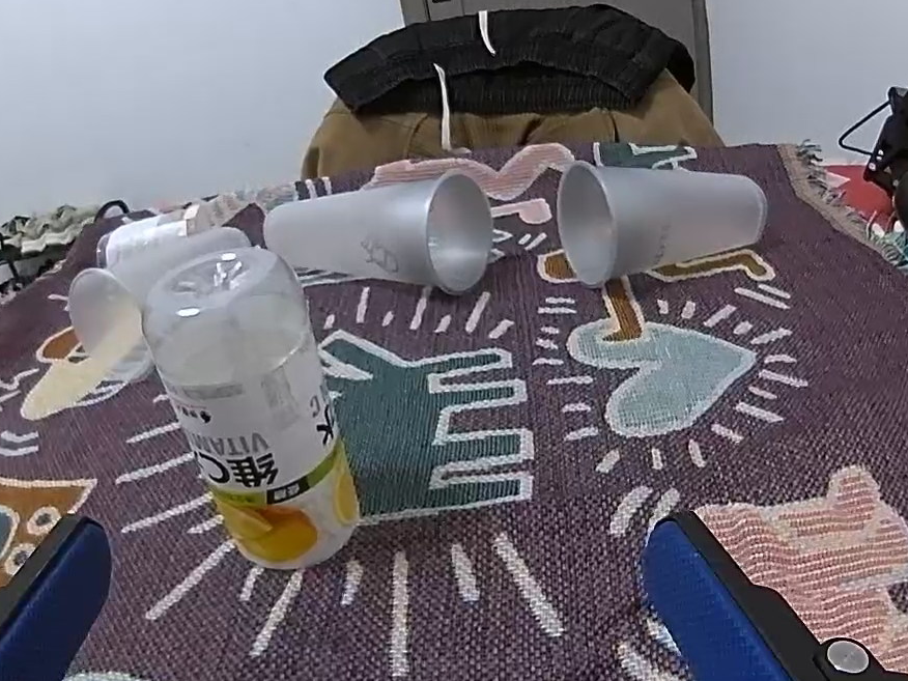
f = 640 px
Give me the range from the camera to the bottle. [centimetres] No need to be exact. Return JSON. Answer: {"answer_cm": 22}
Before the grasp: does the bottle fit within a 4cm grip aperture? Return JSON. Answer: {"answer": false}
